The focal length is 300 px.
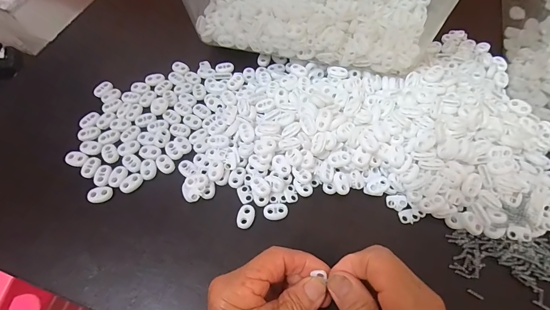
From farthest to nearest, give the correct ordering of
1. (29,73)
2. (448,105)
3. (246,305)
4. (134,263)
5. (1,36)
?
(1,36), (29,73), (448,105), (134,263), (246,305)

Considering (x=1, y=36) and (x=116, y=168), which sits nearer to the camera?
(x=116, y=168)

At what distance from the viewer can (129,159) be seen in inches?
12.22

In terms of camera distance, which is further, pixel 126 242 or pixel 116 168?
pixel 116 168

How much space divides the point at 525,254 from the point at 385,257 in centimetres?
15.9

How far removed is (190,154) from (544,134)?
1.195ft

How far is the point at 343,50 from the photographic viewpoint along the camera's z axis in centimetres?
32.9

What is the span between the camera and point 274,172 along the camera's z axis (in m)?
0.302

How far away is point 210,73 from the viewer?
367mm

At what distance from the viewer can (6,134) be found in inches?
15.99

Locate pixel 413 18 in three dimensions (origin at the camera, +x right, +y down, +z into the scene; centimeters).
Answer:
(15.3, -15.1, 33.5)

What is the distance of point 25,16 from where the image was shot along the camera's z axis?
0.574 metres

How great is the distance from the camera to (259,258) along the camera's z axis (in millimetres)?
207

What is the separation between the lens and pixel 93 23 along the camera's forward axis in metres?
0.474

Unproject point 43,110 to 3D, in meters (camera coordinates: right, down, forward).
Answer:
(-0.344, -0.066, 0.450)

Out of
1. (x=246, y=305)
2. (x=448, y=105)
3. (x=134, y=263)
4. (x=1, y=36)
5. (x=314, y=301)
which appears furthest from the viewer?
(x=1, y=36)

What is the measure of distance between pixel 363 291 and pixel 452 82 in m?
0.246

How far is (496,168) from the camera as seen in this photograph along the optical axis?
0.914ft

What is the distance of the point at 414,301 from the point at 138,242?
22.7 centimetres

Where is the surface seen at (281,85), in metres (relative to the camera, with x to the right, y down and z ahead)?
(0.007, -0.077, 0.338)

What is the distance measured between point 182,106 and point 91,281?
0.624 ft

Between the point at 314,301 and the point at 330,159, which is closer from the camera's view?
the point at 314,301

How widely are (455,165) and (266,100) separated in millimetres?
197
